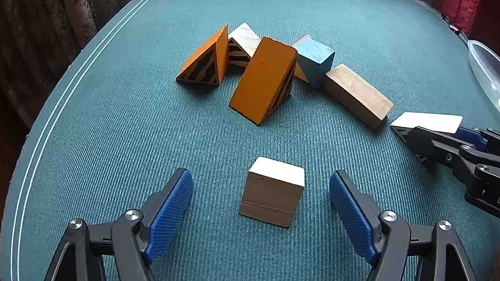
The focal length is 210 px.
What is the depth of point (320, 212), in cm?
11.3
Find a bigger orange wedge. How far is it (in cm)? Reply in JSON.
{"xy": [263, 80], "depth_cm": 14.9}
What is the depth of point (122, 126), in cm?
14.5
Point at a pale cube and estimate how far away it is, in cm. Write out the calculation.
Location: (271, 191)
Edges: (244, 184), (300, 199)
Size in the image = √((300 − 244)² + (199 − 184)²) = 58 px
True size ≈ 3.0 cm
Distance from the camera = focal length × true size / size in the image = 210 × 3.0 / 58 = 10.9 cm
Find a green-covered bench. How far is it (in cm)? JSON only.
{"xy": [113, 142], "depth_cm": 13.5}
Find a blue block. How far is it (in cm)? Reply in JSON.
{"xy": [315, 60], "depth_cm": 15.7}
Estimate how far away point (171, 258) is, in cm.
9.1
